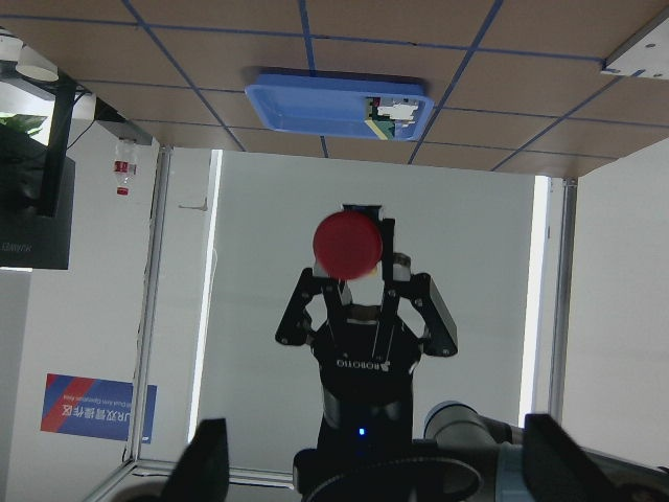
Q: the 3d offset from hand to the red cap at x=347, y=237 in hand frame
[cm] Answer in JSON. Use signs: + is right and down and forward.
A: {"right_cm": -0.5, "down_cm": -4.5, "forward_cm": 20.2}
